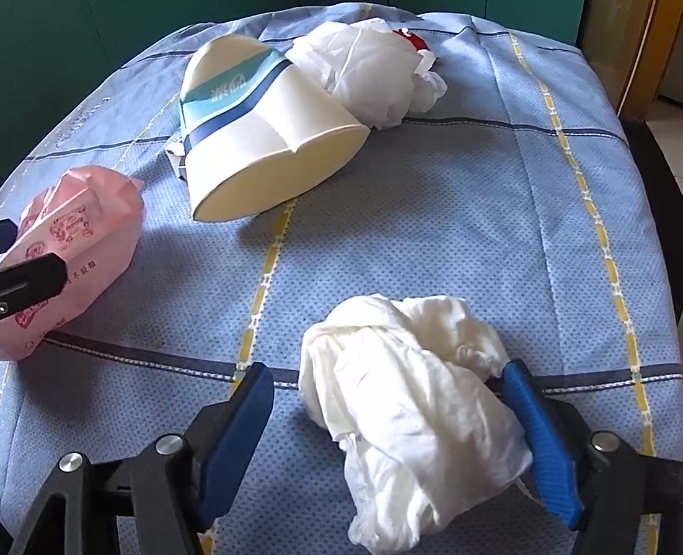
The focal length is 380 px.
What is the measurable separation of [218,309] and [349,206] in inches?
3.07

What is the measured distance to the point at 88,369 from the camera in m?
0.15

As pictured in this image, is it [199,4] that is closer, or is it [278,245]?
[278,245]

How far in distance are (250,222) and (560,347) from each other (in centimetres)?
15.1

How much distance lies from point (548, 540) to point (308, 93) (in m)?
0.21

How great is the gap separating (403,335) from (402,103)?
0.458ft

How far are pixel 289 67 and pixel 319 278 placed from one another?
105mm

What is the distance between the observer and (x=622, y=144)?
0.19 m

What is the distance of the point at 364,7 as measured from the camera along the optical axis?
1.094ft

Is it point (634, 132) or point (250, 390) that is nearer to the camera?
point (250, 390)

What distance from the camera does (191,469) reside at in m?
0.07

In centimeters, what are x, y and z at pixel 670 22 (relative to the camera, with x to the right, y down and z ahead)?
(100.2, -81.4, 64.3)

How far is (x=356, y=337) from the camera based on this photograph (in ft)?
0.34

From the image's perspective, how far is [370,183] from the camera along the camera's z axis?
18.9 cm

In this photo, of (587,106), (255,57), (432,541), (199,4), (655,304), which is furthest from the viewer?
(199,4)

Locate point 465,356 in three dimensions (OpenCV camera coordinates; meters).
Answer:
(0.038, 0.025, 0.111)

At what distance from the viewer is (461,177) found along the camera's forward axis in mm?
186

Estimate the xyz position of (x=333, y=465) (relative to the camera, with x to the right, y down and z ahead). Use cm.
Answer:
(-0.4, 6.2, 11.6)

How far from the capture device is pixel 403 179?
0.621ft

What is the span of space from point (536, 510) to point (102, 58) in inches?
40.23

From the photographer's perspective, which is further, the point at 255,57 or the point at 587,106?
the point at 587,106

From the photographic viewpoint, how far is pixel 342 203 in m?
0.18

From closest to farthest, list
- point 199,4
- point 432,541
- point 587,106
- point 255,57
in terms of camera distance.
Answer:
point 432,541 → point 255,57 → point 587,106 → point 199,4
